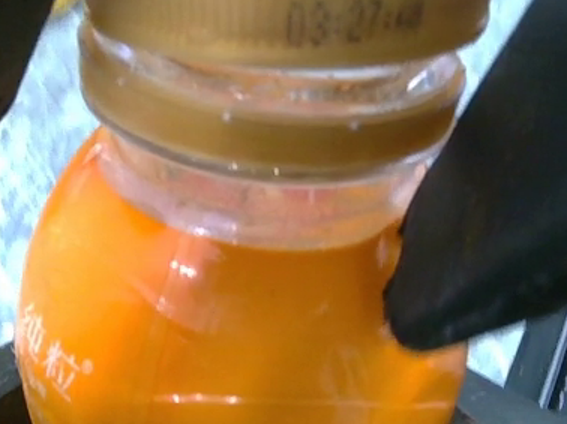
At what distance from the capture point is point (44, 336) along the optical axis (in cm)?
6.7

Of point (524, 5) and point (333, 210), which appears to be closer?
point (333, 210)

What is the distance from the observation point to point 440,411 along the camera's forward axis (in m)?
0.076

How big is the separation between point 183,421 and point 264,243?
0.022 m

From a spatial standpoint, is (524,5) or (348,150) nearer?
(348,150)

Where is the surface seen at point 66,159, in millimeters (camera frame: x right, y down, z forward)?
(-132, -32, 353)

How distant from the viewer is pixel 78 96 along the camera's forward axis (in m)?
0.372

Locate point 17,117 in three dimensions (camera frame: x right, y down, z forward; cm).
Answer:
(-16.5, -5.9, 35.8)

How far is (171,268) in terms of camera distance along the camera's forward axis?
6.2cm

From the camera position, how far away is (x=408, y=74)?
0.060 meters

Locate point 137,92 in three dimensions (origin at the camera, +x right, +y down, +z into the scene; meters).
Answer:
(-0.014, -0.011, 0.056)

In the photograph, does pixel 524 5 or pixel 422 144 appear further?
pixel 524 5

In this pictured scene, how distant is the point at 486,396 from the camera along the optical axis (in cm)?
8.5

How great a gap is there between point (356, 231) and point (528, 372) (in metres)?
0.340

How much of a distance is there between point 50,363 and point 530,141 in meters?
0.056

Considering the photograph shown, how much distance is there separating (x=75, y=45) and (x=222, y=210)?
371mm

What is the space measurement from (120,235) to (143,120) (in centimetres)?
1.4

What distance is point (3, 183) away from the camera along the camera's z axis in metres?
0.339

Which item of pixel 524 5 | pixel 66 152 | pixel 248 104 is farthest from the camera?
pixel 524 5

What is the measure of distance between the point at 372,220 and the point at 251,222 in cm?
1.4

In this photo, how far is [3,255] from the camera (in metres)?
0.321

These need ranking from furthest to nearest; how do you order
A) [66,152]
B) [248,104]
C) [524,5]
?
[524,5]
[66,152]
[248,104]

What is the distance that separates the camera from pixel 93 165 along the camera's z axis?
0.220 feet
